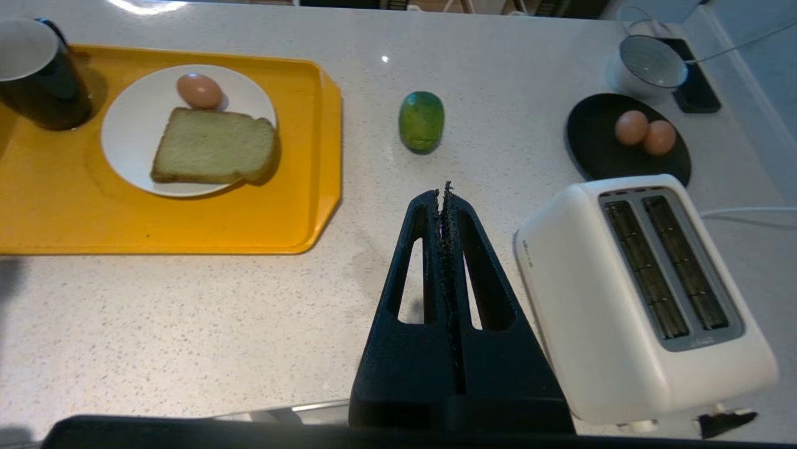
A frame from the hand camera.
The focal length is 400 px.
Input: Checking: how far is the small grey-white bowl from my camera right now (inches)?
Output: 26.0
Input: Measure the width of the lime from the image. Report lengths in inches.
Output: 2.4
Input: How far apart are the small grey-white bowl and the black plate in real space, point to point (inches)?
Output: 7.9
